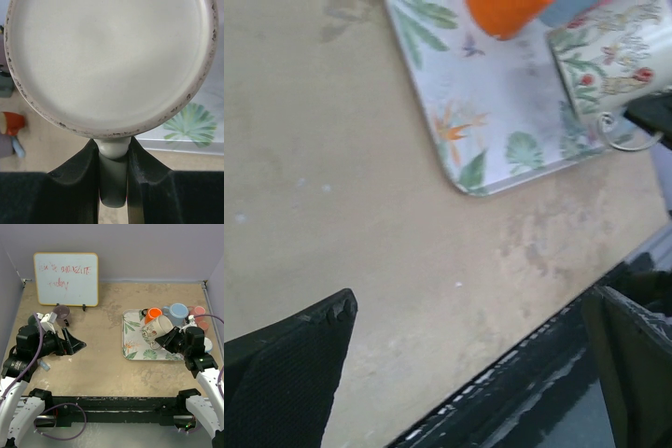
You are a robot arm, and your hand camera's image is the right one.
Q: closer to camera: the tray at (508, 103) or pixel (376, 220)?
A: pixel (376, 220)
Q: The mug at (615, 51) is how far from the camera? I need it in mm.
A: 357
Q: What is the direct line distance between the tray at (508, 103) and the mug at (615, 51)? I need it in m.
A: 0.173
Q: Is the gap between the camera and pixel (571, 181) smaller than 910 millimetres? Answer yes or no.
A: yes
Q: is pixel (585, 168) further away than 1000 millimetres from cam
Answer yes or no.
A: no
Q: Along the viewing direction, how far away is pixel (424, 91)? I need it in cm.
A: 44.0
